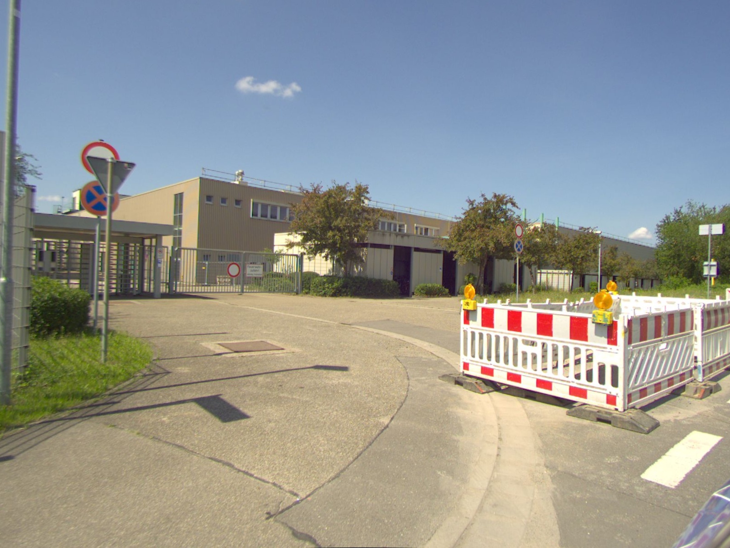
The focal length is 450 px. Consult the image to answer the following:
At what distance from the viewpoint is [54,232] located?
17.0 metres

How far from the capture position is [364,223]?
73.8ft

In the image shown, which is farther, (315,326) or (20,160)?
(315,326)

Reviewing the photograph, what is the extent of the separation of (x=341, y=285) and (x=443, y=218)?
41911 mm

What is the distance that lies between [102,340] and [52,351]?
56 cm

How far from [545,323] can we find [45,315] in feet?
24.3

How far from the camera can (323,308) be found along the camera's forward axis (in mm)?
15526

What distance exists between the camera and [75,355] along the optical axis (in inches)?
236

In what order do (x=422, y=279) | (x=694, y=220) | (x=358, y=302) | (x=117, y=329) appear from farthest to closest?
(x=694, y=220)
(x=422, y=279)
(x=358, y=302)
(x=117, y=329)

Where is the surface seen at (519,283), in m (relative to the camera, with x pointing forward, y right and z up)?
(35.64, 12.16, -0.72)

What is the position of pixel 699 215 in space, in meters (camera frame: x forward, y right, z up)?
(38.69, 28.51, 4.80)

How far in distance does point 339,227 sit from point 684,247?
3226cm

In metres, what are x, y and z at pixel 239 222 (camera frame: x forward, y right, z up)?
(41.34, -11.45, 4.52)

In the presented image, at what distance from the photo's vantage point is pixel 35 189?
4822 millimetres

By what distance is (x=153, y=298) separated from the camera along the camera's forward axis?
55.0 feet

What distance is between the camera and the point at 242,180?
43.5m

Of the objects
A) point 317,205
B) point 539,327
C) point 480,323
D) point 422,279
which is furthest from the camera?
point 422,279

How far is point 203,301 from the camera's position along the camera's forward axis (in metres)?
16.7

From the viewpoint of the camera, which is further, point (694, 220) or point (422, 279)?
point (694, 220)

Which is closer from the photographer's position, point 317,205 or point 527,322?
point 527,322

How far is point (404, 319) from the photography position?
42.0 feet

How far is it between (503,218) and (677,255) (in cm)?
2360

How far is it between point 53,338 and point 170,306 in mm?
7276
